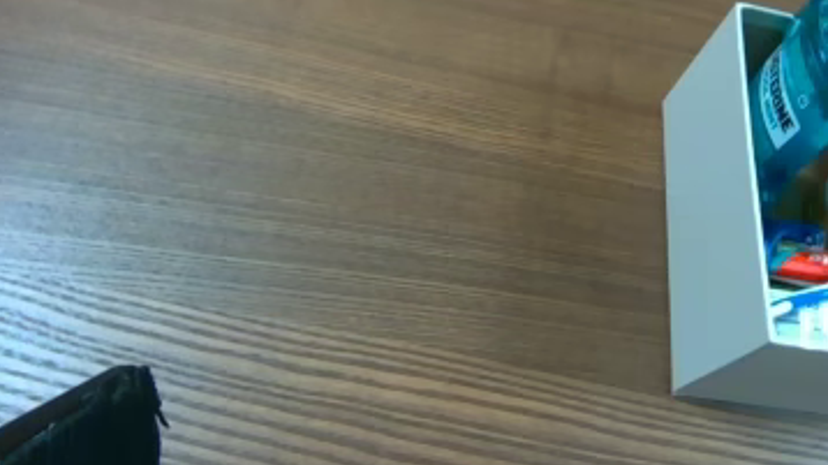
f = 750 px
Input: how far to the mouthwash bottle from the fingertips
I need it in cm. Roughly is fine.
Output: The Euclidean distance from the gripper fingertips to the mouthwash bottle is 31 centimetres.
